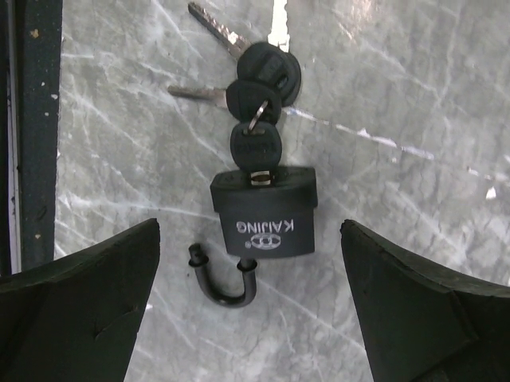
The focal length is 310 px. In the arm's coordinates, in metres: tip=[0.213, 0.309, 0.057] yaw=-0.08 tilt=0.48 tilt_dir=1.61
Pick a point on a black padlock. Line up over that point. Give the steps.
Black padlock: at (266, 220)
Spot straight below the gripper: (253, 211)
Error right in the image ≈ 0.007 m
Error up in the image ≈ -0.005 m
Image right, in the arm's axes = (cos(yaw), sin(yaw)) = (cos(-0.08), sin(-0.08)) = (0.997, -0.080)
Image up, in the arm's axes = (-sin(yaw), cos(yaw)) = (0.080, 0.997)
Move = error right · image right + error up · image up = 0.007 · (0.997, -0.080) + (-0.005) · (0.080, 0.997) = (0.007, -0.006) m
Goal = tip + move = (0.213, 0.309) + (0.007, -0.006) = (0.220, 0.303) m
Length of the move = √(0.007² + (-0.006)²) = 0.009 m
Already lined up (within 0.02 m)? 0.009 < 0.02, so yes
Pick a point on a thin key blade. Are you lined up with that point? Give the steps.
Thin key blade: at (236, 44)
Spot straight below the gripper: (253, 211)
Error right in the image ≈ -0.010 m
Error up in the image ≈ 0.081 m
Image right, in the arm's axes = (cos(yaw), sin(yaw)) = (cos(-0.08), sin(-0.08)) = (0.997, -0.080)
Image up, in the arm's axes = (-sin(yaw), cos(yaw)) = (0.080, 0.997)
Move = error right · image right + error up · image up = -0.010 · (0.997, -0.080) + 0.081 · (0.080, 0.997) = (-0.003, 0.082) m
Goal = tip + move = (0.213, 0.309) + (-0.003, 0.082) = (0.210, 0.391) m
Length of the move = √((-0.003)² + 0.082²) = 0.082 m
Lined up (within 0.02 m)? 0.082 ≥ 0.02, so no
